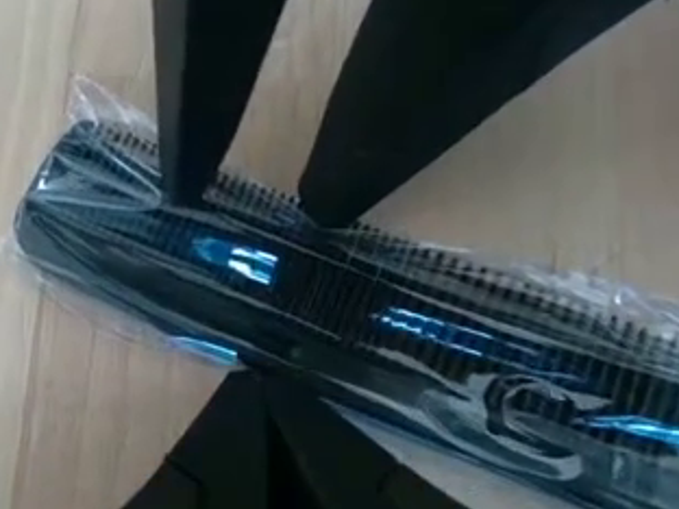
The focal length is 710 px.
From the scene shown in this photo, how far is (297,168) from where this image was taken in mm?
117

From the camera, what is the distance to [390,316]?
0.375ft

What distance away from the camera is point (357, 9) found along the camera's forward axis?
12.5 cm

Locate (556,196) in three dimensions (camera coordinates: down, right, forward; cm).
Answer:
(-0.9, 3.5, 12.6)

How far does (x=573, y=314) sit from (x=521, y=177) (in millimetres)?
24

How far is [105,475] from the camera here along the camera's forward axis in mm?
102

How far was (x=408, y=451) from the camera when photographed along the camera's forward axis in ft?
0.37

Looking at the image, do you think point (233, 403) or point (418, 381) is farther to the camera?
point (418, 381)

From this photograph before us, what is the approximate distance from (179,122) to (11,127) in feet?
0.13

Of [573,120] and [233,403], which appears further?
[573,120]

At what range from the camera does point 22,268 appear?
10.7 centimetres

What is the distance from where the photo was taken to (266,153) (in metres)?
0.12

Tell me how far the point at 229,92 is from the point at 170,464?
47 millimetres

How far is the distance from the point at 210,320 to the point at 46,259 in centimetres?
2.8

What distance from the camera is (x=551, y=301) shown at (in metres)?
0.12

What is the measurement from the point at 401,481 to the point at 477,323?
1.91 inches

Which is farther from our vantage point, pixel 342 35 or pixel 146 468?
pixel 342 35

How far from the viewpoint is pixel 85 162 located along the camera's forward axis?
112mm

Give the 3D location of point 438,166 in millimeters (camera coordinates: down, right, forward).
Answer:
(-15, 16, 124)

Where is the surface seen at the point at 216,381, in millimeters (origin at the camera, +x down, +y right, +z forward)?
(20, -19, 108)

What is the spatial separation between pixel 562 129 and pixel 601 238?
0.02 m
